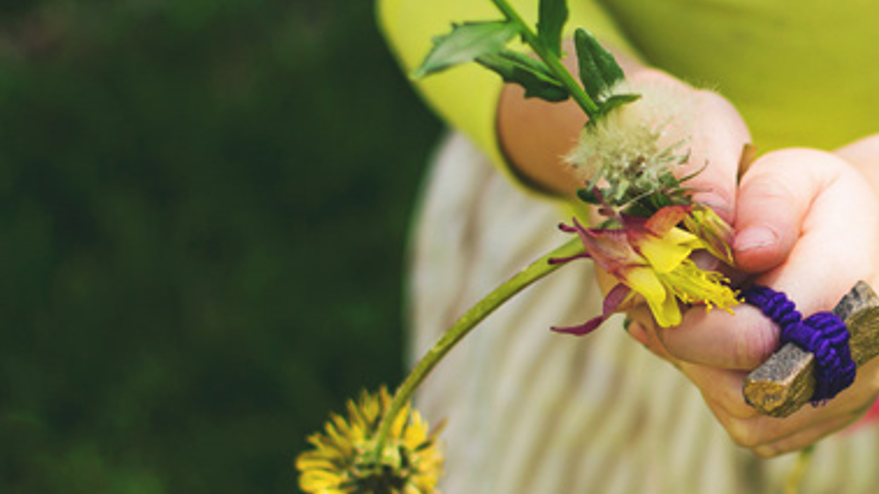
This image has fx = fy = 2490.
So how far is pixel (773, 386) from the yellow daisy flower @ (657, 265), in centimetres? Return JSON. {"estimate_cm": 5.5}
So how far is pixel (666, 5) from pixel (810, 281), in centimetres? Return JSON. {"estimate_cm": 27.9}
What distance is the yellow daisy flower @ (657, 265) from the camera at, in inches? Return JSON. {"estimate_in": 31.0}
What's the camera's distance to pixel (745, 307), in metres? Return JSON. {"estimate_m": 0.817}
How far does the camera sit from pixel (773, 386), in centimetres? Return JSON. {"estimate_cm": 80.2}
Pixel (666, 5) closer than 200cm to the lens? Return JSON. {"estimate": true}
